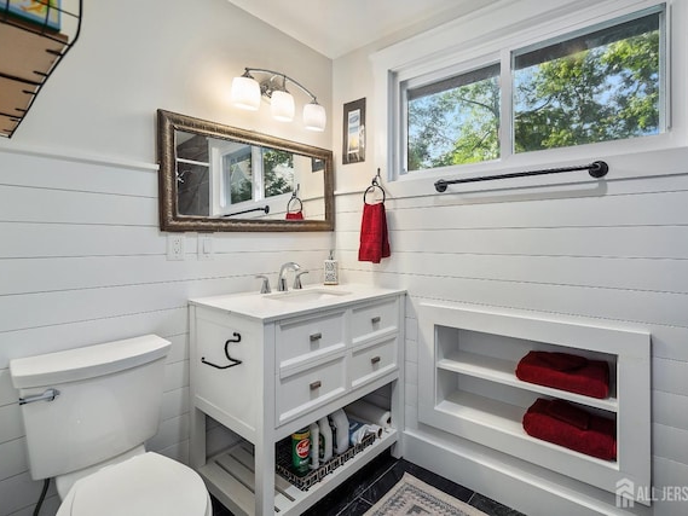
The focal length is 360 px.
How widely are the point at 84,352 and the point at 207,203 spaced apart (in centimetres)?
79

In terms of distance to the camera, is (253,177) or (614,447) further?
(253,177)

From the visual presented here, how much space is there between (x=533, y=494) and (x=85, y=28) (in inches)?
103

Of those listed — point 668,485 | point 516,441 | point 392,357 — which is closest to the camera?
point 668,485

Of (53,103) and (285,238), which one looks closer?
(53,103)

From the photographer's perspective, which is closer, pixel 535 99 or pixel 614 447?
pixel 614 447

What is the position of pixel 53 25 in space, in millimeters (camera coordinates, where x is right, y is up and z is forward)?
(-508, 407, 660)

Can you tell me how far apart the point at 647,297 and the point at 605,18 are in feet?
3.76

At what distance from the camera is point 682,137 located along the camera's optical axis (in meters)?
1.30

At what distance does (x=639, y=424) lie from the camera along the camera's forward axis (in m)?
1.32

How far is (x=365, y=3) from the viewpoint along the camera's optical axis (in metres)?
1.85

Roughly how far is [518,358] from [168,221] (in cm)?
178

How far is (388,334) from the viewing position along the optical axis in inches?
74.9

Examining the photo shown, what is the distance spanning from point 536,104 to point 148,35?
5.75 ft

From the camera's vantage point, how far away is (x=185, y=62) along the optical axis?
1708mm

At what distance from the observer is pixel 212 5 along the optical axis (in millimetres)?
1800

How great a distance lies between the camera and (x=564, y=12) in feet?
5.04

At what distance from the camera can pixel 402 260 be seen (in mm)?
2036

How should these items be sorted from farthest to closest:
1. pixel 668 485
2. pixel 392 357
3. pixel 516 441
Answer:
pixel 392 357 > pixel 516 441 > pixel 668 485

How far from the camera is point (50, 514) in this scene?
140 centimetres

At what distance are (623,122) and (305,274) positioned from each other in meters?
1.74

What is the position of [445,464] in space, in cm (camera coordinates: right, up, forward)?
(52, -105, 183)

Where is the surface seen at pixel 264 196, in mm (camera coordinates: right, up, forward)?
(-435, 339, 2023)
